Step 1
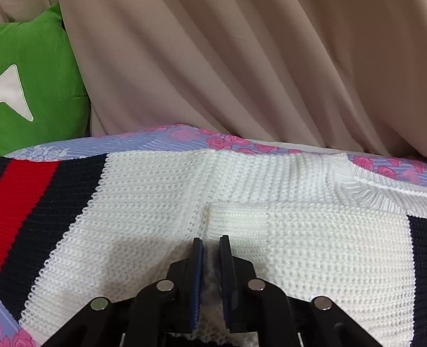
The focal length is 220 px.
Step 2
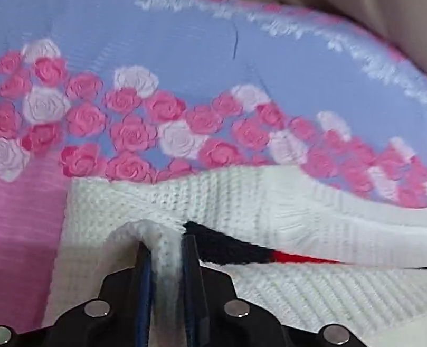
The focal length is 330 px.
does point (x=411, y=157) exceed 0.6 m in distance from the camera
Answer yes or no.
no

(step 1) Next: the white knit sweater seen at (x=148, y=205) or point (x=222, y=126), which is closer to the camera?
white knit sweater seen at (x=148, y=205)

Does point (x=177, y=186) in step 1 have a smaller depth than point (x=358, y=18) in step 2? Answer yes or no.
yes

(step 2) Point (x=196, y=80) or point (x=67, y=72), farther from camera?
point (x=196, y=80)

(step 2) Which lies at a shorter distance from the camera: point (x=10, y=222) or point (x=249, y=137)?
point (x=10, y=222)

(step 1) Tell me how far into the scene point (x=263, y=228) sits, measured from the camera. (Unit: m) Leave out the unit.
0.131

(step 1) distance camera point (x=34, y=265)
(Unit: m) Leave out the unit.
0.107

